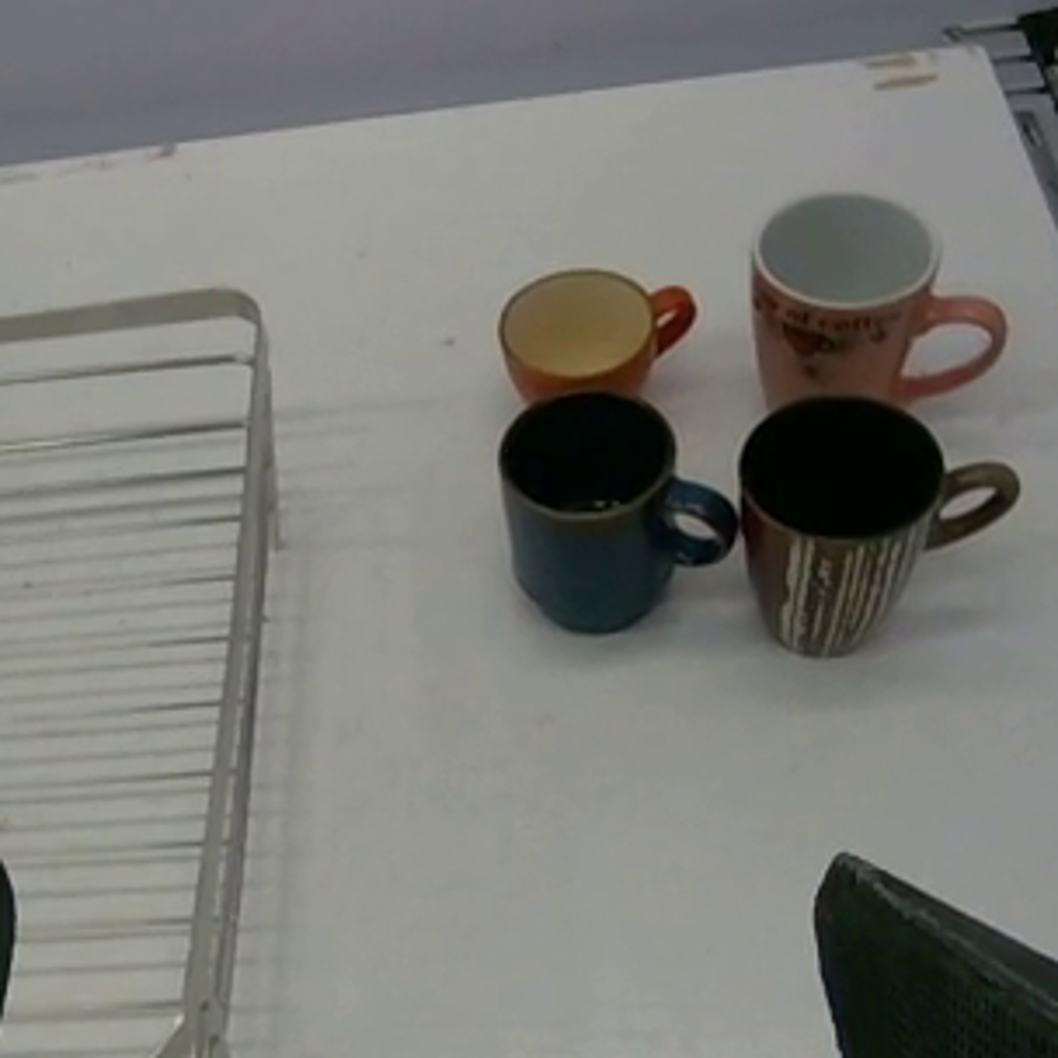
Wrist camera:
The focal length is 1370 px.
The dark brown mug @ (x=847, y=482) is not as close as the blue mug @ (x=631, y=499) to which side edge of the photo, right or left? left
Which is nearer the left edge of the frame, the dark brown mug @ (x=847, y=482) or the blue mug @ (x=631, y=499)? the blue mug
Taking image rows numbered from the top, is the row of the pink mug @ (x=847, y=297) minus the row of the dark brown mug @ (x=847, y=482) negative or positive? negative
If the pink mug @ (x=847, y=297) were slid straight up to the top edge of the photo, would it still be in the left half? no
